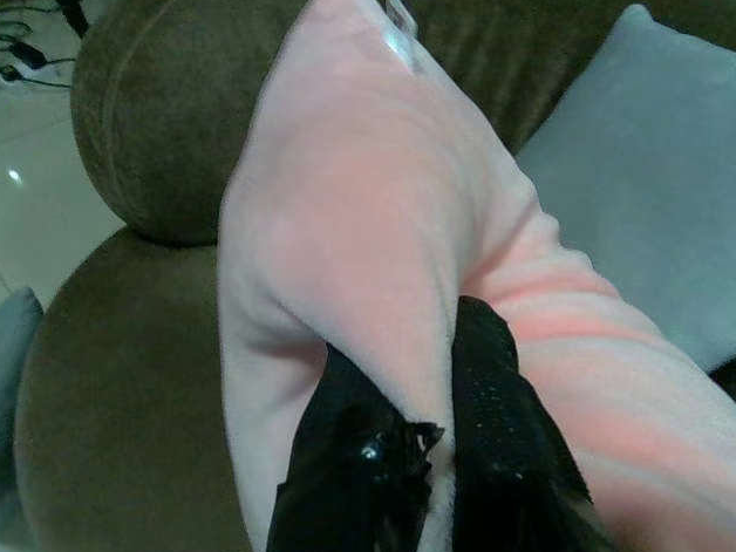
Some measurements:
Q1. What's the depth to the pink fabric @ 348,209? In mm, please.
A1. around 80 millimeters

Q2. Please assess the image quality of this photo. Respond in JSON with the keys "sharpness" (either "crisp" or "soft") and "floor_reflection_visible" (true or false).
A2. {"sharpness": "soft", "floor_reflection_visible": true}

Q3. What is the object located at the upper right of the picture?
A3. It is a grey pillow.

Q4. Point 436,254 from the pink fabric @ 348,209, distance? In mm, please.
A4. around 17 millimeters

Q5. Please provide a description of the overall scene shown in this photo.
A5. The black jaws of a gripper are closed around a soft pink pillow in front of a brownish-green sofa. A grey pillow rests on the sofa to the right, and part of another greyish item is visible at the left edge. A pale, shiny floor with some dark cables can be seen in the upper left.

